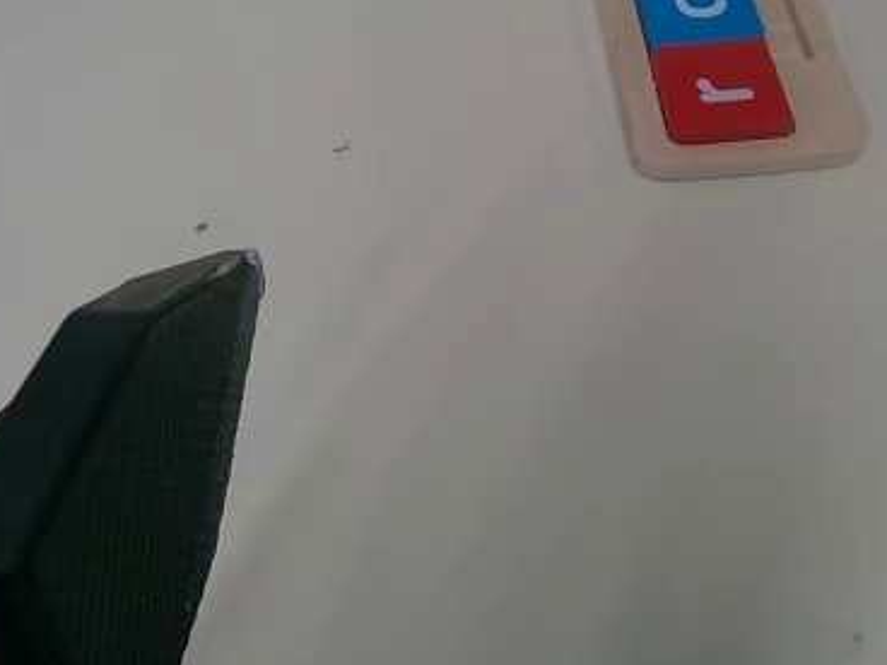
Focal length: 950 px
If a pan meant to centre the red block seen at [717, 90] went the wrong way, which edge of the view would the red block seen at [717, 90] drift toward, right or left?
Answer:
right
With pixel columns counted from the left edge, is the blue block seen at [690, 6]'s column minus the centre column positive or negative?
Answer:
positive
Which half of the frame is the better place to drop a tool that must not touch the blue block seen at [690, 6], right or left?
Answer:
left
